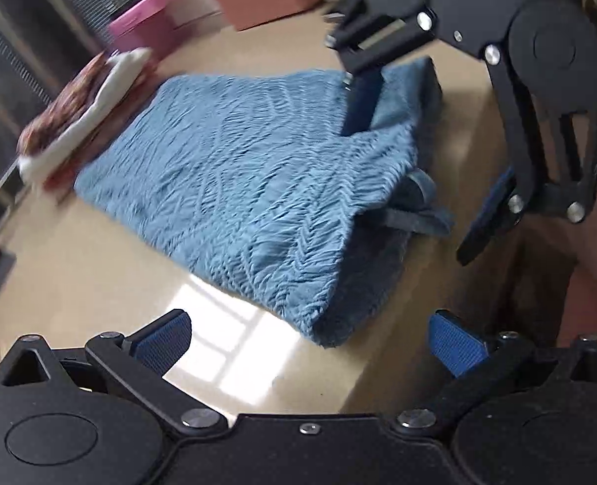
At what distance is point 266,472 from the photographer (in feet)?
0.162

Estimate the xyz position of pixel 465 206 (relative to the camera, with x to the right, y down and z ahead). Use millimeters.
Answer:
(90, -19, 185)

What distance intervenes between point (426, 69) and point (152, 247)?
23.3 centimetres

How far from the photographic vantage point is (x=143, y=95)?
1.686ft

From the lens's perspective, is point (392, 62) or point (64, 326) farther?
point (64, 326)

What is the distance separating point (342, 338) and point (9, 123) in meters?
0.830

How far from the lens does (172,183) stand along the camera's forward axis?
29.2cm

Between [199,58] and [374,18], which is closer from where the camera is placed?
[374,18]

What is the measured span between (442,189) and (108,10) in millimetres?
940

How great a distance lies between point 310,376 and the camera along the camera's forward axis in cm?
15.7

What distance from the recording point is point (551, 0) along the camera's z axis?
0.263 ft

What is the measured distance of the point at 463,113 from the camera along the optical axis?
0.664 ft

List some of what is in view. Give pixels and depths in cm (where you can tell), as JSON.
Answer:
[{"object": "blue knit garment", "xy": [249, 189]}, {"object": "beige table", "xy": [103, 272], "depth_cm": 29.1}]

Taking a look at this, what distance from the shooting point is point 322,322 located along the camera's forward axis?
0.151 meters

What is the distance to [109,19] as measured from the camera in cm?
69.9

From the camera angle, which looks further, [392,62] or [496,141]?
[496,141]

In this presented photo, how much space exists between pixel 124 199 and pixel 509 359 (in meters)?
0.343

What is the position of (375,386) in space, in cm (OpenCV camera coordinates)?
(3.4, 6.5, 15.5)
